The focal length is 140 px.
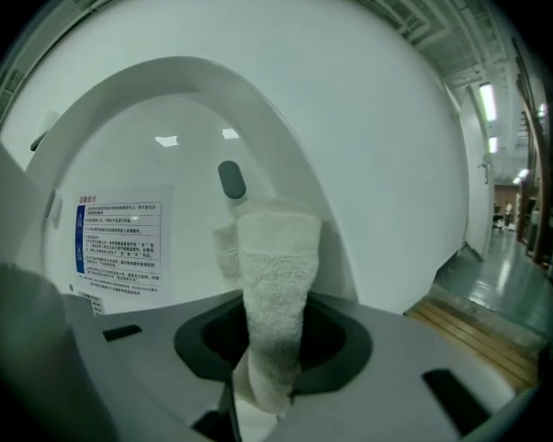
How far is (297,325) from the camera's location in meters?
0.074

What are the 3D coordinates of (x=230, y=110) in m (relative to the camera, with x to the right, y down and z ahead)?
(-0.048, -0.117, 0.121)

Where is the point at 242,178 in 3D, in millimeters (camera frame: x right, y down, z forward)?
(-29, -37, 116)

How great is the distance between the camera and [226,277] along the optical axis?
0.122m

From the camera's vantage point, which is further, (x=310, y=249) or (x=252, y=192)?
(x=252, y=192)

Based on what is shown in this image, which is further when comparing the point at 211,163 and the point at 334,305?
the point at 211,163

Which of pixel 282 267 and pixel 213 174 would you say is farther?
pixel 213 174

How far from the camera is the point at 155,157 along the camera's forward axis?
0.108m

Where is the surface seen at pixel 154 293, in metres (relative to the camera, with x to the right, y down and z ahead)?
(-0.115, 0.068, 0.096)

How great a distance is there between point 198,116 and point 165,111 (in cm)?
4.7

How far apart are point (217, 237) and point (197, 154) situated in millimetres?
85

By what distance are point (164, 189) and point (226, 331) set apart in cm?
12.9

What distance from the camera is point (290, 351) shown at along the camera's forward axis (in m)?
0.073

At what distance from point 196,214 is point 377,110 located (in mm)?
457

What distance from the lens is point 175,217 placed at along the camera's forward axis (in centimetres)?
10.9

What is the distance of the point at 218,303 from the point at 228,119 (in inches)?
6.70

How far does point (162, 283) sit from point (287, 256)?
12.1 cm

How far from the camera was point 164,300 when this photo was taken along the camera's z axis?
3.84 inches

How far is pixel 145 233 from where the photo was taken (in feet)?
0.327

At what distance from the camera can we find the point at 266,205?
0.082 m

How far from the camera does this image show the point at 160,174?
108 mm
